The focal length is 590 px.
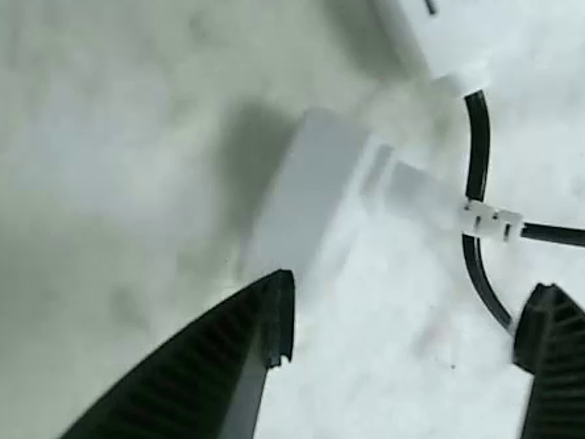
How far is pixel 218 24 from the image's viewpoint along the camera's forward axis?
16.1 centimetres

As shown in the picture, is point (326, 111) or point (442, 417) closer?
point (326, 111)

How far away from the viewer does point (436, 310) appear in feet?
0.58

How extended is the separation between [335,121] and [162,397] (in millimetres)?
86

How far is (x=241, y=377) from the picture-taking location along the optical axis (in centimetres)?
10.3

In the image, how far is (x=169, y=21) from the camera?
0.16m

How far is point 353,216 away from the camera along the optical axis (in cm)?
15.6

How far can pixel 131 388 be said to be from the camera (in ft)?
0.32

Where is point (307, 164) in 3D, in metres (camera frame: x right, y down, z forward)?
(0.004, -0.015, 0.156)

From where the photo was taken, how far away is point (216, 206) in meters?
0.17

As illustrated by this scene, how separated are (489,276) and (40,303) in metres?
0.13

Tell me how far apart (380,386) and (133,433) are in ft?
0.36

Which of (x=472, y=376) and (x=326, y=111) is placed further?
(x=472, y=376)

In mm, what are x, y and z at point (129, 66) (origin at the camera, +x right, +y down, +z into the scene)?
(-44, -41, 164)

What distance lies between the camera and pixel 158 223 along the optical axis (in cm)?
17.4

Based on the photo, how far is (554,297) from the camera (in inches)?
4.53

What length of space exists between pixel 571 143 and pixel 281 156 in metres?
0.08

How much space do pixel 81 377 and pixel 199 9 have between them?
112 mm

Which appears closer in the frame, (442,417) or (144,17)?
(144,17)

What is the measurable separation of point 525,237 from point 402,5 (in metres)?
0.08

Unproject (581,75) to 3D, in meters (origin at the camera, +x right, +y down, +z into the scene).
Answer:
(0.081, -0.040, 0.161)
